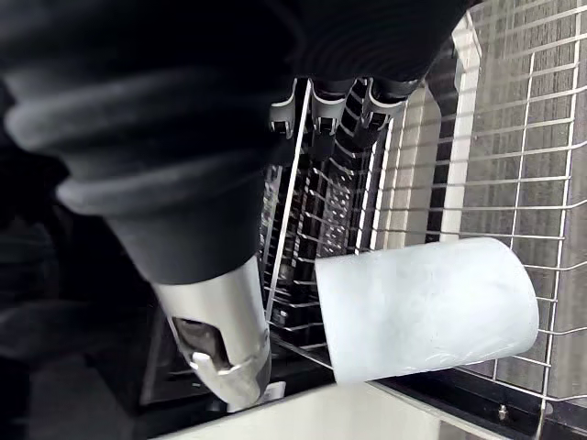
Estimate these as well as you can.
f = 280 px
Prompt: what depth is the surface at <253, 308> at
Measure in centimeters. Return JSON.
Response: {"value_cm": 7.3}

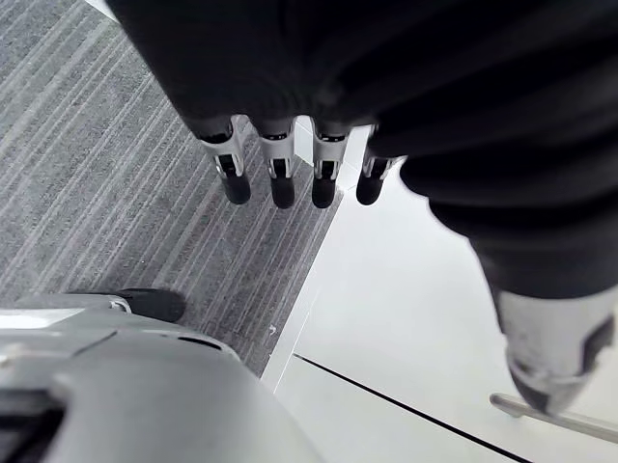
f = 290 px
Prompt: what depth is the surface at <455, 277> at
Measure in centimeters. Return JSON.
Response: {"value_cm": 33.9}

